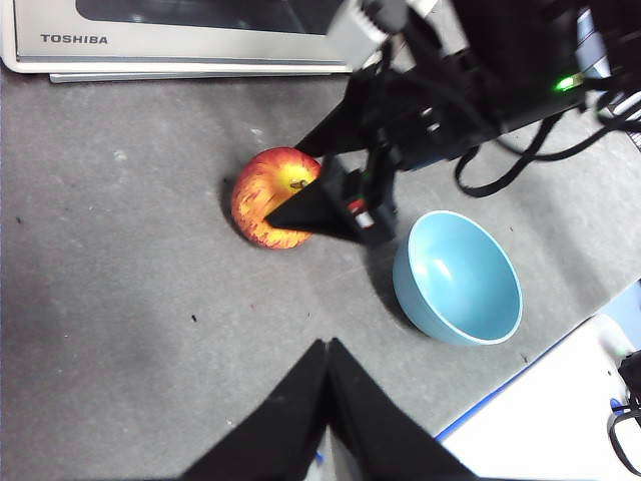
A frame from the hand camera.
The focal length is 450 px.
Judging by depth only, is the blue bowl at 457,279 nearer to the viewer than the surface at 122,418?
no
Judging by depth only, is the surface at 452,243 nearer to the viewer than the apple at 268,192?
no
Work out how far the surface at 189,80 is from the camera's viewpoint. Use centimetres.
41.4 cm
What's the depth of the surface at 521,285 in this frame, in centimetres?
50.5 cm
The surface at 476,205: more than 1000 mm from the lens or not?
no
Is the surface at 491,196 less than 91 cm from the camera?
yes
